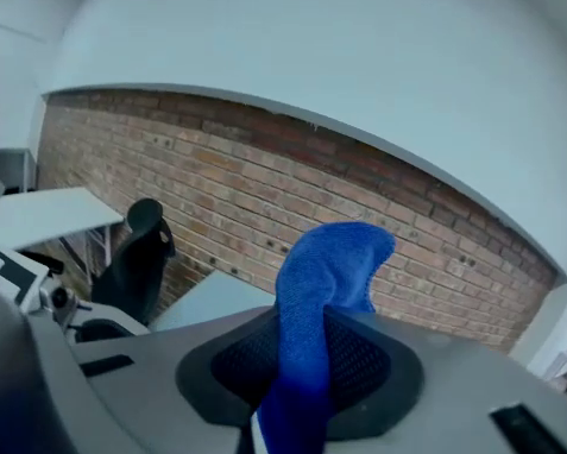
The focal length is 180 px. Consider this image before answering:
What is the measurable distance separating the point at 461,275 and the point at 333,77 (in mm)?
940

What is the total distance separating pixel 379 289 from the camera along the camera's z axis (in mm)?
658

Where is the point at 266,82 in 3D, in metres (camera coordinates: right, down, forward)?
(-0.059, -0.437, 0.458)

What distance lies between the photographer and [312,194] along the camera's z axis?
637mm

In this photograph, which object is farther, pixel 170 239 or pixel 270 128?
pixel 270 128

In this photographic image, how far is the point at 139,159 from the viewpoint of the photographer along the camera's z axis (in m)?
0.774

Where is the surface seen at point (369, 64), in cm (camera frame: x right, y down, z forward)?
(24.4, -48.5, 38.4)

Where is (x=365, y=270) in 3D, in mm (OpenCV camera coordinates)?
(53, 29, 109)

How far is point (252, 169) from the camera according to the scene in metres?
0.663

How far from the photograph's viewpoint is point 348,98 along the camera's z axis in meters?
0.422

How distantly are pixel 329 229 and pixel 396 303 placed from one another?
78.4 centimetres

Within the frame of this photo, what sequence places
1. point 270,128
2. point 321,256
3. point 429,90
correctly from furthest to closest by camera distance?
point 270,128, point 429,90, point 321,256

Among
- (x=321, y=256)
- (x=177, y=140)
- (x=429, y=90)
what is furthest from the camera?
(x=177, y=140)

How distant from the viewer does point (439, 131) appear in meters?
0.381

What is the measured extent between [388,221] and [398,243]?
0.099 metres

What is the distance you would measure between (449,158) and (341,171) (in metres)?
0.359

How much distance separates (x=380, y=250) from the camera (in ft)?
0.355

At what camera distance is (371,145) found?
20.30 inches

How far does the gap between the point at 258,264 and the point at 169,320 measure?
1.255 feet

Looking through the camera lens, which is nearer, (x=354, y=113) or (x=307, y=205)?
(x=354, y=113)

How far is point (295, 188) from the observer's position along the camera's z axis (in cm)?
64.4

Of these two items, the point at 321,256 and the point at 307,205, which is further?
the point at 307,205

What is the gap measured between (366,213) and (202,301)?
2.163ft
